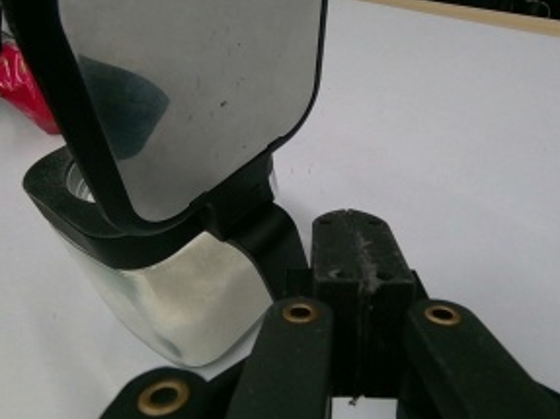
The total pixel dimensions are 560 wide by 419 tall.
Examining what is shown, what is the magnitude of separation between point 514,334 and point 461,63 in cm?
25.5

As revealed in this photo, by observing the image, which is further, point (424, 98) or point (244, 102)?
point (424, 98)

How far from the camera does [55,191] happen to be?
0.145m

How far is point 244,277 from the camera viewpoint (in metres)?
0.167

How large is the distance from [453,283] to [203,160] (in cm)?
13.4

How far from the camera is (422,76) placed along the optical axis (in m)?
0.338

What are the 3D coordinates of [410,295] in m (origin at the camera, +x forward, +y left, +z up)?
(0.077, -0.024, -0.016)

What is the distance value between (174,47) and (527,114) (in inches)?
10.62

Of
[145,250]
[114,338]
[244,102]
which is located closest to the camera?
[244,102]

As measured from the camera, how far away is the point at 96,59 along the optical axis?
72 millimetres

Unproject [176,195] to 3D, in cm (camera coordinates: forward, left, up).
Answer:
(10.6, 2.5, 0.3)

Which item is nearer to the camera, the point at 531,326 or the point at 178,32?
the point at 178,32

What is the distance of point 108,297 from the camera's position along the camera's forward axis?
17.3 cm

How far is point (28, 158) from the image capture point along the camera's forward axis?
13.67 inches

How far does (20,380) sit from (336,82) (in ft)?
0.963

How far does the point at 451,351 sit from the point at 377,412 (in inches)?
4.21

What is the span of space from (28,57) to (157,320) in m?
0.113

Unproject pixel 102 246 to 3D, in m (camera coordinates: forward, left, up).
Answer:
(0.127, 0.052, -0.011)

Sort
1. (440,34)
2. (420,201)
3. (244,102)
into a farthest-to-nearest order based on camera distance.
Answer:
(440,34) → (420,201) → (244,102)

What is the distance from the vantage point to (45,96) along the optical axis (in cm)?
7.1

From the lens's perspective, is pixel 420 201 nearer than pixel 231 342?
No

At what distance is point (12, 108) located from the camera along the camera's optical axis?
0.434m

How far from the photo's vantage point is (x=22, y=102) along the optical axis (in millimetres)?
357
